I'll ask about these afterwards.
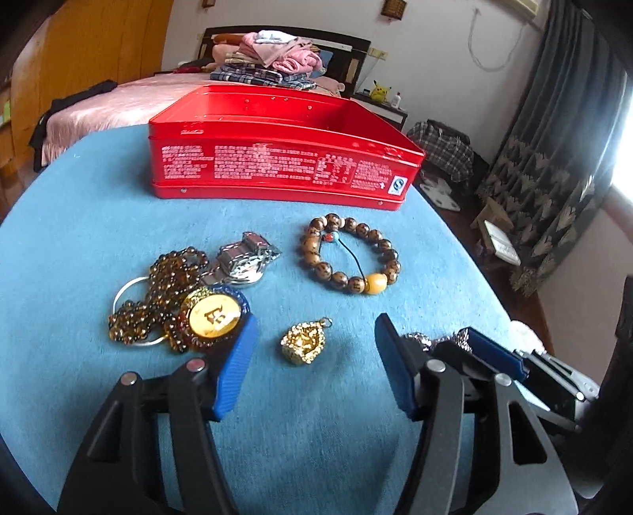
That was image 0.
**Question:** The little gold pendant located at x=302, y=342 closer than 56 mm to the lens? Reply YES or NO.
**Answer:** NO.

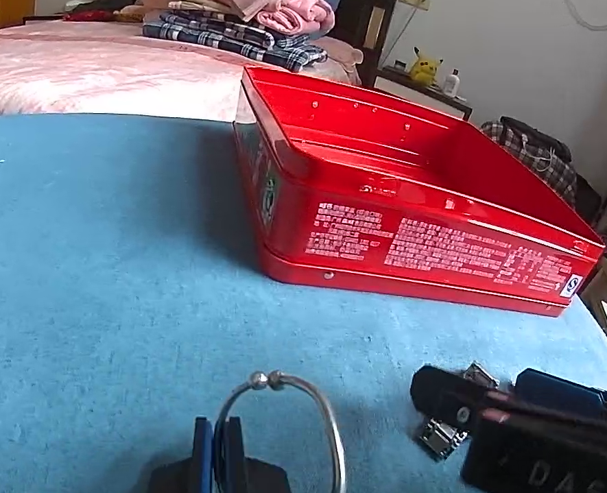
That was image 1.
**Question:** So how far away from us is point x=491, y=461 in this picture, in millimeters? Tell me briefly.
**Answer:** The depth is 87 mm.

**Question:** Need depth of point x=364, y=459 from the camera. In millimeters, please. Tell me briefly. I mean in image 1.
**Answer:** 140 mm or so.

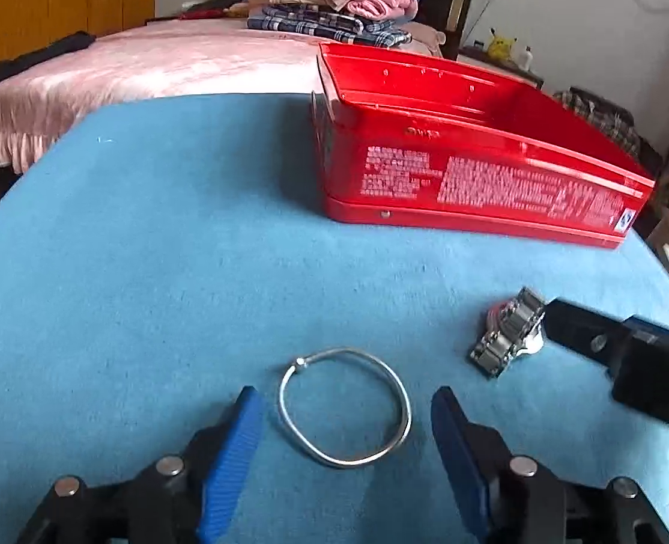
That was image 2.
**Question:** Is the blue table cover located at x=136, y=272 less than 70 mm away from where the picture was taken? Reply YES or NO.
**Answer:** NO.

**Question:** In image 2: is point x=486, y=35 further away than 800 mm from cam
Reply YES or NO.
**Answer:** YES.

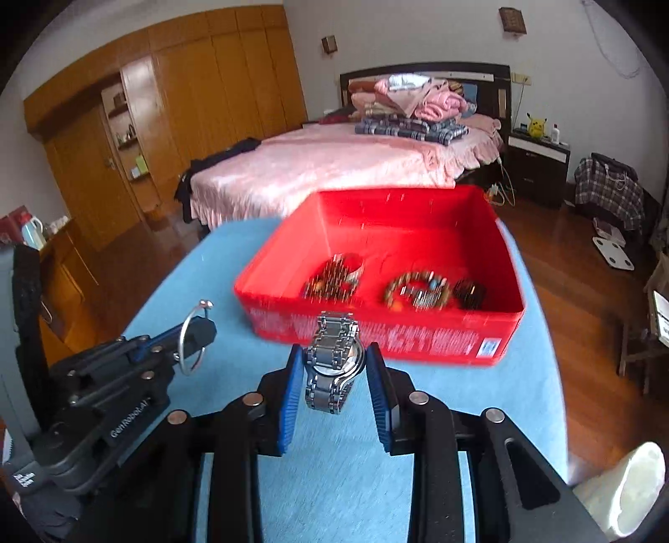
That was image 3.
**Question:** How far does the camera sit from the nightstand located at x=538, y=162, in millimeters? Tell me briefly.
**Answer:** About 1188 mm.

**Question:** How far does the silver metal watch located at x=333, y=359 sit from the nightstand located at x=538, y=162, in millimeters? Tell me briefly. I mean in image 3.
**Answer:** It comes to 1950 mm.

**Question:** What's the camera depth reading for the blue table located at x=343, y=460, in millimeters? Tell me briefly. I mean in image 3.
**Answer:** Somewhere near 158 mm.

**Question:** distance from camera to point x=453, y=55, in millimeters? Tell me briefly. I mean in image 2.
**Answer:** Close to 1753 mm.

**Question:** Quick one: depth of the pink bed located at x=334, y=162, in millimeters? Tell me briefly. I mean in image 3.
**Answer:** The camera is 885 mm from the pink bed located at x=334, y=162.

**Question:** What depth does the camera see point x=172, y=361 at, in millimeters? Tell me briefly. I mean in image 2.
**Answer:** I'd say 130 mm.

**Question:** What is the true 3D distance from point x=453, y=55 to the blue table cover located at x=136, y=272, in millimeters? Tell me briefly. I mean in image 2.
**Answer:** About 2153 mm.

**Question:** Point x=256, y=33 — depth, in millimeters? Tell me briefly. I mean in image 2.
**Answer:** It's 1120 mm away.

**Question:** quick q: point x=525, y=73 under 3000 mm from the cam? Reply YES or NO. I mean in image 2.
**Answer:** YES.

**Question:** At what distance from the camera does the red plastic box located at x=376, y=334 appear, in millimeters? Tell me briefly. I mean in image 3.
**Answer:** 196 mm or so.

